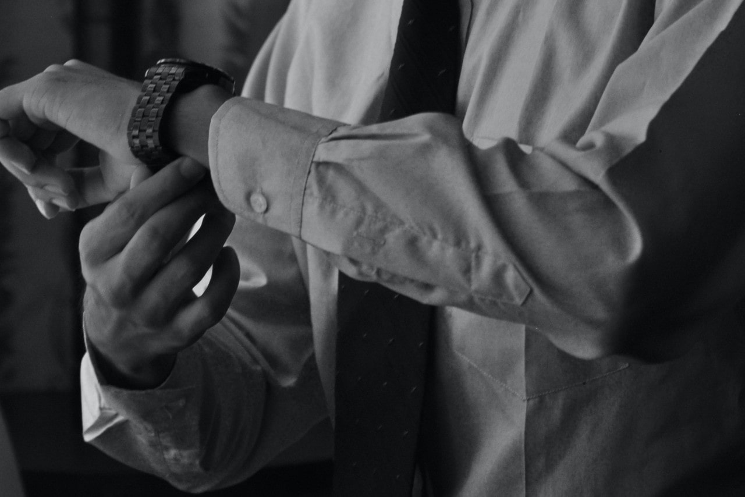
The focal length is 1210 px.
which of pixel x=263, y=298 and the wristwatch does the camera see from farther away
Options: the wristwatch | pixel x=263, y=298
Answer: pixel x=263, y=298
What's the distance to the shirt cuff located at x=265, y=159 from the camera position?
Options: 749 millimetres | 473 millimetres
Answer: 749 millimetres
Between the shirt cuff located at x=265, y=159 and the wristwatch located at x=159, y=101, what's the distance?
Options: 96 millimetres | 45 millimetres
Answer: 96 millimetres
